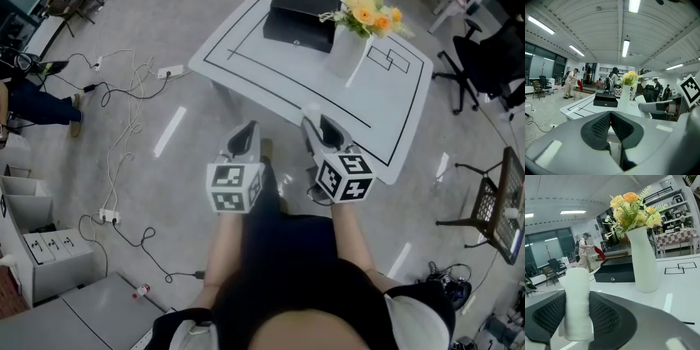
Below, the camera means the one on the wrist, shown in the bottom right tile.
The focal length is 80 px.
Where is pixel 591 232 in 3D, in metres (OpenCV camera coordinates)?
(-1.234, -1.950, 4.879)

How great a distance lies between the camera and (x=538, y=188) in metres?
0.926

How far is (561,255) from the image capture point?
3.822 meters

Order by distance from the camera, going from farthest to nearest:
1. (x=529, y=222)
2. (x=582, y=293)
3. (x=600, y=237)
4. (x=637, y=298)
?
(x=600, y=237) → (x=529, y=222) → (x=637, y=298) → (x=582, y=293)

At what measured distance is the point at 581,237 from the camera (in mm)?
4269

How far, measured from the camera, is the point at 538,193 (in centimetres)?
107.3

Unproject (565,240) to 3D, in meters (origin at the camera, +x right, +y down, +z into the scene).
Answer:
(-2.641, -1.264, 4.005)

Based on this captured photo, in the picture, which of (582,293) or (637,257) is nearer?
(582,293)

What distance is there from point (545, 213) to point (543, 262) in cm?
241.5

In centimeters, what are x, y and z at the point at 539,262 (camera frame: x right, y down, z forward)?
(-351.7, 7.9, 288.0)

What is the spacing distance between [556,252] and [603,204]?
3.634 m

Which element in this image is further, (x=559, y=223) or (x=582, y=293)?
(x=559, y=223)

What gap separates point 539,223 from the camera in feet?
8.217

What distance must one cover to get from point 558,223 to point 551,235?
2.609 feet

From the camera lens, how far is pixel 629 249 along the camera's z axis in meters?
4.925

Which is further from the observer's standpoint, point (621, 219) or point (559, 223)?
point (559, 223)

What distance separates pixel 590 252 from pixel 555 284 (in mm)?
2609

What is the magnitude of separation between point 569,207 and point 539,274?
11.783 ft

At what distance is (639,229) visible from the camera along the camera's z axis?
266 millimetres

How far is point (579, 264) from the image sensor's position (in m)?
3.773

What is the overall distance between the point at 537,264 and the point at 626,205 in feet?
14.670

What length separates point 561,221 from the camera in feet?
11.549

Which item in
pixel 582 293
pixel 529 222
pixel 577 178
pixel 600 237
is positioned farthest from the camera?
pixel 600 237
